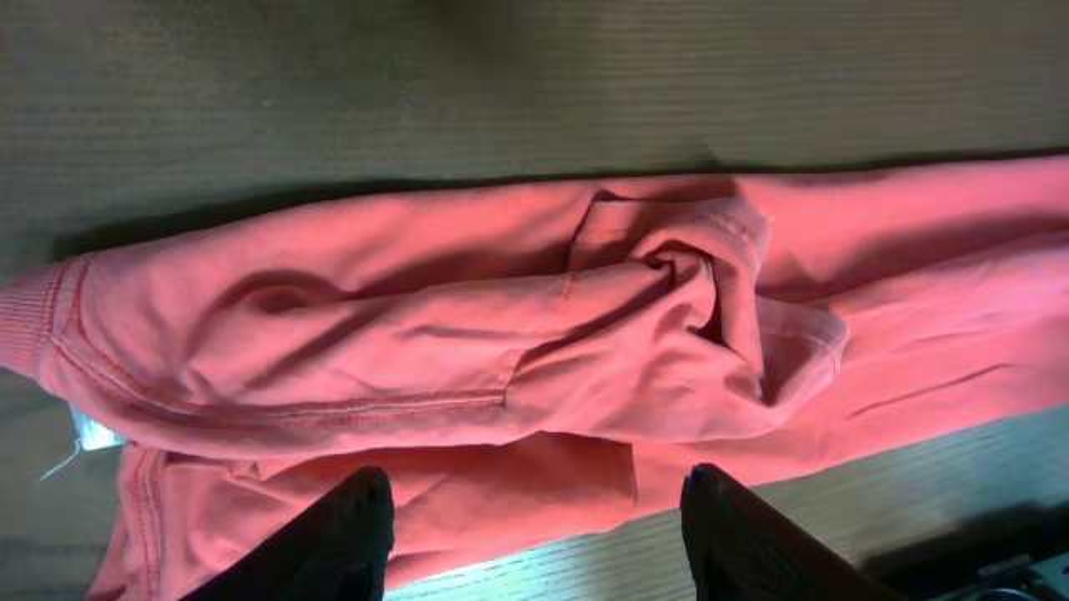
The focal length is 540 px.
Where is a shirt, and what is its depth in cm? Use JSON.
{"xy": [418, 349], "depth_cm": 20.0}
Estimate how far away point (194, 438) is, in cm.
18.7
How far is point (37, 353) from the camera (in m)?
0.171
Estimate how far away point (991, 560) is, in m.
0.366
